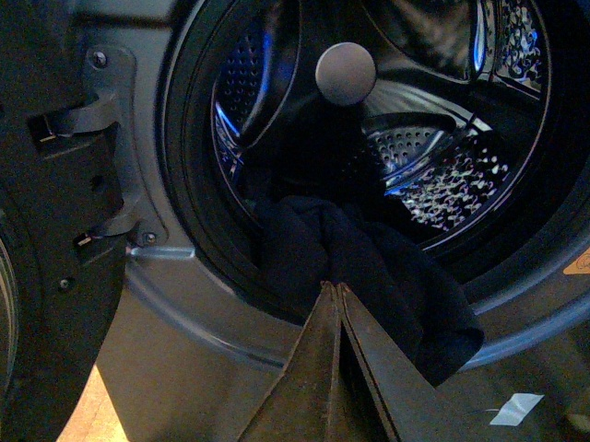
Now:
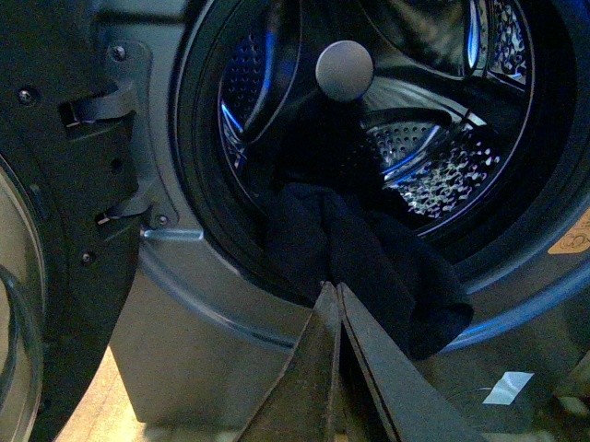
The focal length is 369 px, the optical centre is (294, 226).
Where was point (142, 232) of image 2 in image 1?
[128, 250]
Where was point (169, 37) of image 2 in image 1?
[155, 41]
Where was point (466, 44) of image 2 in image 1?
[472, 46]
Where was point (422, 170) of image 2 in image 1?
[425, 177]
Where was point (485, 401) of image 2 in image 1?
[492, 423]
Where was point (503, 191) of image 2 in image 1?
[516, 206]
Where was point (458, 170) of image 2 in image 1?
[463, 178]
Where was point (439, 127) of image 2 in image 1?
[443, 132]
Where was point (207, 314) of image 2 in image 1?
[200, 335]
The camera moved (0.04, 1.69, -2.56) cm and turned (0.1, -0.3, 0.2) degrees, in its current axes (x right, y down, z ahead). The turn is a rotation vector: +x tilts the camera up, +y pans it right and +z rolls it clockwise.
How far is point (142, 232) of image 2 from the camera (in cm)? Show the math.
Match in image 1: (128, 250)
Lens distortion: small
Corrected for the turn = (128, 250) rotated by (-0.1, 0.3, -0.2) degrees = (130, 251)
Disparity in y = 251 - 232 = 19 px
Pixels from centre = 251 - 226 = 25 px
Depth = (focal length * move down - pixels from centre * move ahead) / disparity = (369 * 1.69 - 25 * (-2.56)) / 19 = (623.61 - (-64)) / 19 = 687.61 / 19 = 36.2 cm
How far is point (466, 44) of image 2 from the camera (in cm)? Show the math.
Match in image 1: (472, 46)
Lens distortion: small
Corrected for the turn = (472, 46) rotated by (-0.1, 0.3, -0.2) degrees = (474, 46)
Disparity in x = 474 - 466 = 8 px, too small to triangulate
Depth: about 66.7 cm
